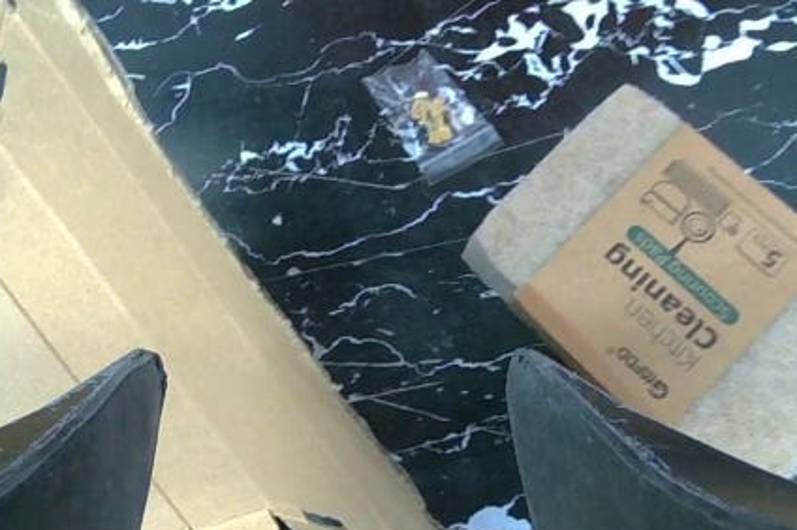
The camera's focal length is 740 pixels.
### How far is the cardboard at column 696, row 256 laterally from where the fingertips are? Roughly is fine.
Close to 139 mm to the right.

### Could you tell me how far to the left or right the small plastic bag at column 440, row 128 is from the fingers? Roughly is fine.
My estimate is 48 mm to the right.

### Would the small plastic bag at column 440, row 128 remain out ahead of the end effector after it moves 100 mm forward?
Yes

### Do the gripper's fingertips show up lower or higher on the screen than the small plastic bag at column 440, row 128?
The gripper's fingertips are lower in the photo.

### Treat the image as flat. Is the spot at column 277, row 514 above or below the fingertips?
The spot at column 277, row 514 appears below the fingertips in the image.

